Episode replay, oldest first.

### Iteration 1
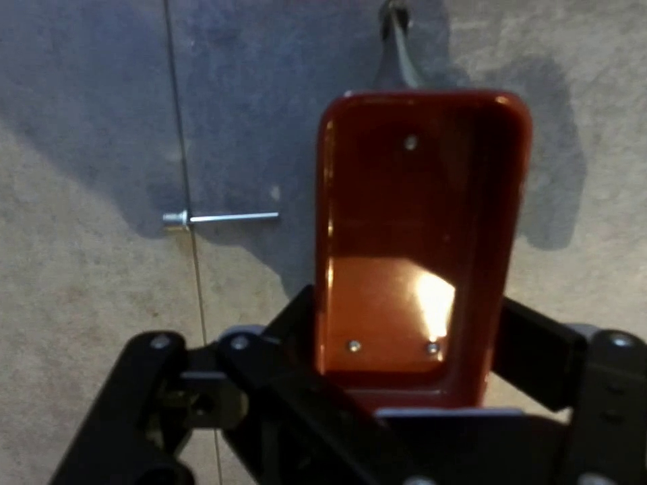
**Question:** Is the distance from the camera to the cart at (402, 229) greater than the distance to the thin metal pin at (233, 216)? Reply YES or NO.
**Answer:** NO

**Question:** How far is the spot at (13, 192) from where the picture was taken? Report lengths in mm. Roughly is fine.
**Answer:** About 164 mm from the camera.

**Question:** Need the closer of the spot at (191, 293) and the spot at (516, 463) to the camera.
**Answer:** Pretty sure it's the spot at (516, 463).

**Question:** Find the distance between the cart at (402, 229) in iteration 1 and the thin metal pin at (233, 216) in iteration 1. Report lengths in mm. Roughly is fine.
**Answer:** That's roughly 58 mm.

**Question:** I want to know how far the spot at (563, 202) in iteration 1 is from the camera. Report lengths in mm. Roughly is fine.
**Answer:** It's 168 mm away.


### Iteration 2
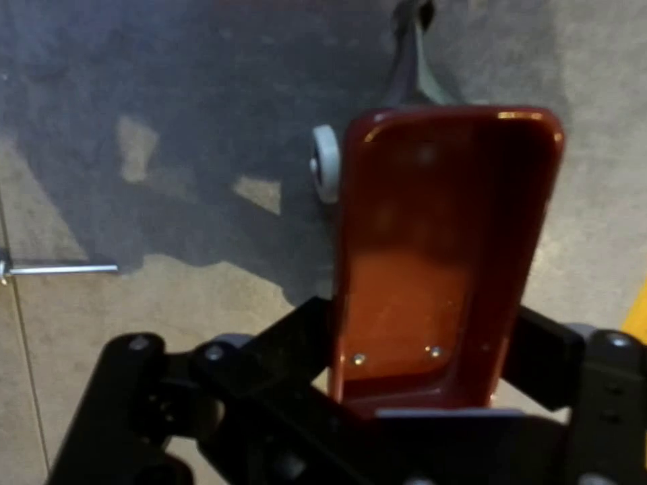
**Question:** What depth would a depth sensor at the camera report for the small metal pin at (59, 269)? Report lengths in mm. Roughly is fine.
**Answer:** It's 143 mm away.

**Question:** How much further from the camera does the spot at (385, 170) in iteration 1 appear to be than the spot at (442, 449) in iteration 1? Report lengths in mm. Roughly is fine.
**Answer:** Roughly 51 mm.

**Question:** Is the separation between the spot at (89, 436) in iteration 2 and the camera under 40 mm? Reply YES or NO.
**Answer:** NO


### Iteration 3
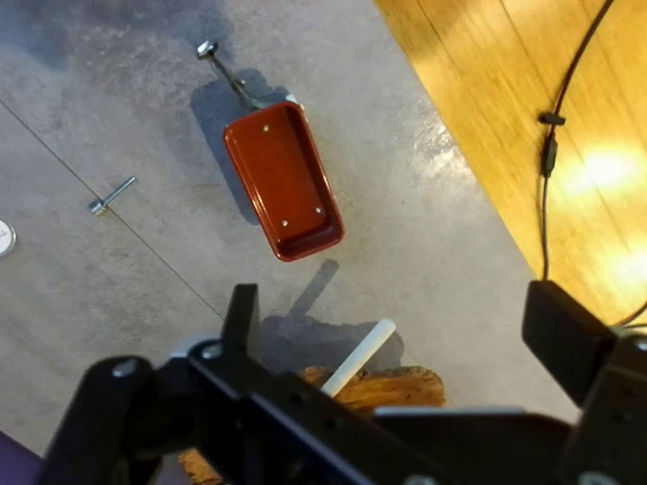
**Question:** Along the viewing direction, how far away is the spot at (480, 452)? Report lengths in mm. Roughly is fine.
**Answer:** It's roughly 87 mm from the lens.

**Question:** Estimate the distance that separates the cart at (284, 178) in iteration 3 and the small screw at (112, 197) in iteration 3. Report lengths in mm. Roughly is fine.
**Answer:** About 121 mm apart.

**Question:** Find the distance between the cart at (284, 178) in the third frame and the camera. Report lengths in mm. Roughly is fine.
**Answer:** It's 338 mm away.

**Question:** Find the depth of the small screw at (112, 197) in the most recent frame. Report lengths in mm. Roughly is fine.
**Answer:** It's about 338 mm away.

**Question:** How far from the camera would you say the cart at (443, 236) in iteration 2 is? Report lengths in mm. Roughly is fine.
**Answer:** Roughly 142 mm.

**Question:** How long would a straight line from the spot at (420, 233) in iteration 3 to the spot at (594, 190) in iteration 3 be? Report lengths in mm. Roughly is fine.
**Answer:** Looks like 990 mm.

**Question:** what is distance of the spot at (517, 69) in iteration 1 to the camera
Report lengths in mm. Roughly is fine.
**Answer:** Estimated at 152 mm.

